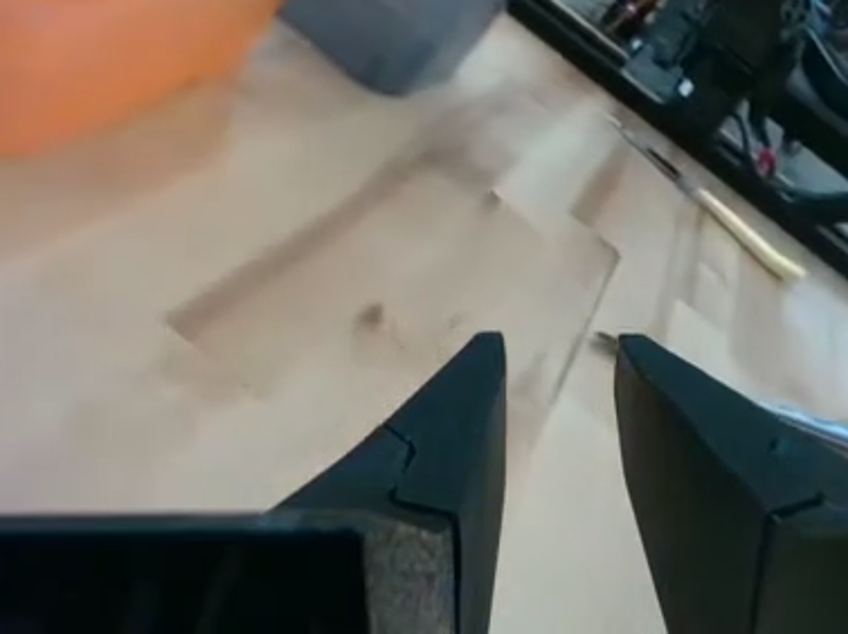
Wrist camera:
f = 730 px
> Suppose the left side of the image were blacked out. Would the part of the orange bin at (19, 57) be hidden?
yes
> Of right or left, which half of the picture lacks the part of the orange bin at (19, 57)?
right
